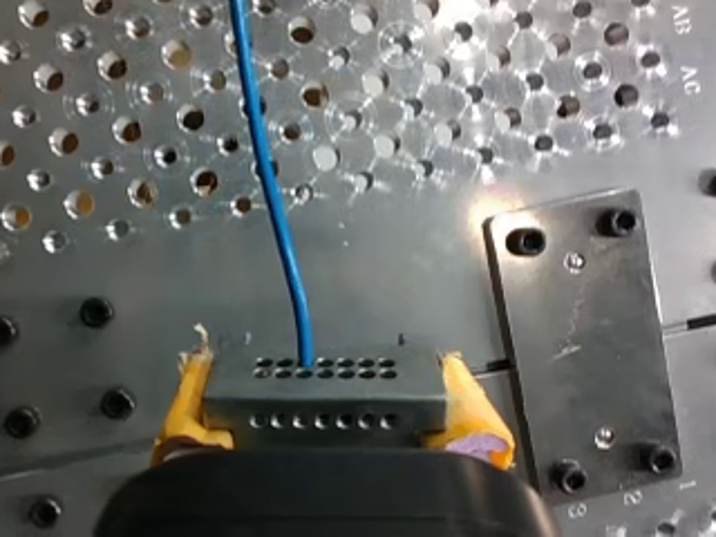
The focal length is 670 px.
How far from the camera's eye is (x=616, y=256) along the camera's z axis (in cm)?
22.8

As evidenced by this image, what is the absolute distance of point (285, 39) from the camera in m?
0.21

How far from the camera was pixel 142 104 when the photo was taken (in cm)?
21.0

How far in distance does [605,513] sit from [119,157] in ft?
0.66

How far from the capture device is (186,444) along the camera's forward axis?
0.345 feet

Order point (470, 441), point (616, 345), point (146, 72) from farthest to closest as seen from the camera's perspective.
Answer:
point (616, 345) > point (146, 72) > point (470, 441)

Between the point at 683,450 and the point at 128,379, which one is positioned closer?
the point at 128,379

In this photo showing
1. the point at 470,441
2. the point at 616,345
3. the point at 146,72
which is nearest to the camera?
the point at 470,441

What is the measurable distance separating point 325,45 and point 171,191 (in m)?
0.07

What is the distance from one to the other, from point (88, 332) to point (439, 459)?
0.16 m

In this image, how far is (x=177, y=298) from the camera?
215 mm

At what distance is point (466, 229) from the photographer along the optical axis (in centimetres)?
22.6

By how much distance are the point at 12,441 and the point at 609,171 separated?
215 mm

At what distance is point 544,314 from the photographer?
0.745 ft

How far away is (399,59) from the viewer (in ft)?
0.72

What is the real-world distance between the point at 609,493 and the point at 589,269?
3.01 inches

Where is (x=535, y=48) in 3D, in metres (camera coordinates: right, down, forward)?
(0.057, -0.071, 0.225)

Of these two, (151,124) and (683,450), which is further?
(683,450)

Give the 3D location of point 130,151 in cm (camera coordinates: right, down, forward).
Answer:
(-7.2, -3.7, 21.1)

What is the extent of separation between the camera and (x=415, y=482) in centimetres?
7.9

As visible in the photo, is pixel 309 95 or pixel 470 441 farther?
pixel 309 95

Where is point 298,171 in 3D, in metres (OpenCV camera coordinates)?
(-0.019, -0.031, 0.218)
